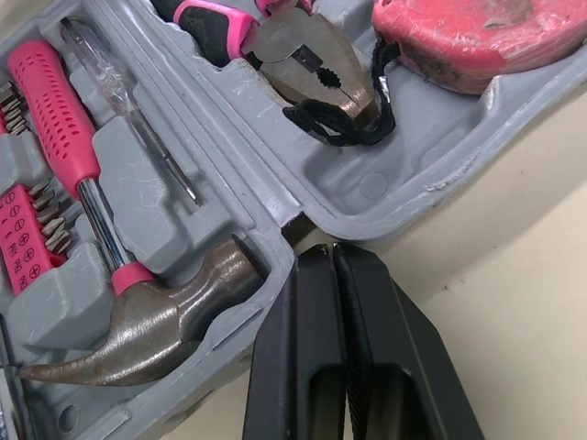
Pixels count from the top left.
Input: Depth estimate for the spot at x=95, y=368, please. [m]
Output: 0.10 metres or so.
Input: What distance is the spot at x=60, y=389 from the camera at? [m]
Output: It's roughly 0.12 metres from the lens.
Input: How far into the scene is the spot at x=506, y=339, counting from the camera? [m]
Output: Estimated at 0.08 metres.
